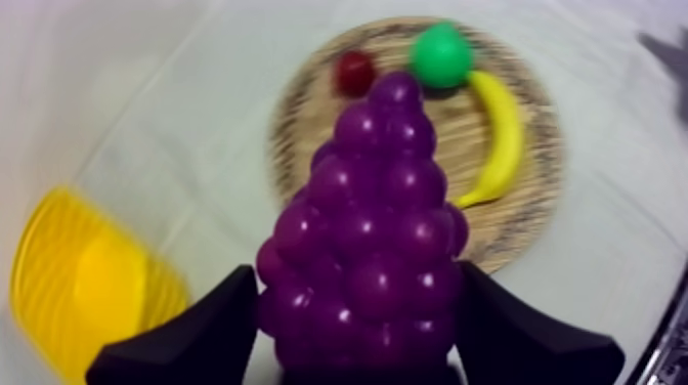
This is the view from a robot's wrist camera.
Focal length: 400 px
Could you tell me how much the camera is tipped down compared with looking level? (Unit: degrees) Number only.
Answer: 70
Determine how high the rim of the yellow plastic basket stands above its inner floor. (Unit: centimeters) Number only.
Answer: 11
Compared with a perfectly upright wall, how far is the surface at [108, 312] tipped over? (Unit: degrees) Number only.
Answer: 88
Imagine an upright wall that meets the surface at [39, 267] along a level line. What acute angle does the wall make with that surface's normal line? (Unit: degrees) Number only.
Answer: 87
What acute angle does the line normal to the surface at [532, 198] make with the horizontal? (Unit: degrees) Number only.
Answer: 85
